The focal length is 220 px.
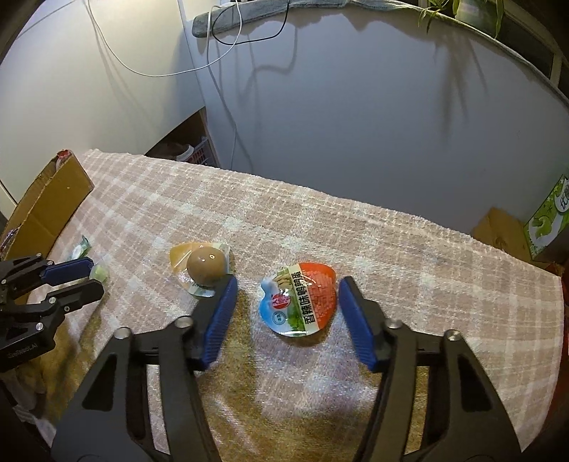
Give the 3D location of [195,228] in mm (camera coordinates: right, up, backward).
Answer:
(-69, -3, -160)

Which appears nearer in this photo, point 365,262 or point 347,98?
point 365,262

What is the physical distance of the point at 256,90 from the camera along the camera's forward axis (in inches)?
20.63

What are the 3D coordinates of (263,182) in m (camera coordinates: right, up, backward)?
(-0.019, 0.035, -0.183)

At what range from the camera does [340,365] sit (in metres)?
0.097

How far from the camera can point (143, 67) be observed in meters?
0.362

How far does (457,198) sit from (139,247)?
701 millimetres

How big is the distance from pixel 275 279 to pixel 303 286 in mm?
16

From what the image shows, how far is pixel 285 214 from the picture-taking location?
6.31 inches

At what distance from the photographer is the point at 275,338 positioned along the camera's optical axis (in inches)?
4.34

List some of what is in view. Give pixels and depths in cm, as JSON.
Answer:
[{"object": "red-and-blue sealed egg pack", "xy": [299, 303], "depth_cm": 10.4}]

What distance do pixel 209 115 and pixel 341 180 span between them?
1.631ft

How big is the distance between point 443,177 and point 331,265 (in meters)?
0.536

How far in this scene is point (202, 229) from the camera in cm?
15.8

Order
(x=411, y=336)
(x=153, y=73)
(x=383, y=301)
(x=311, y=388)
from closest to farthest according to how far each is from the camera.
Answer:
(x=411, y=336) → (x=311, y=388) → (x=383, y=301) → (x=153, y=73)

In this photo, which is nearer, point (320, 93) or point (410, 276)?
point (410, 276)

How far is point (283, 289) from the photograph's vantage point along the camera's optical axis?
109 mm

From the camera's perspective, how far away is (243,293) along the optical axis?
5.02 inches
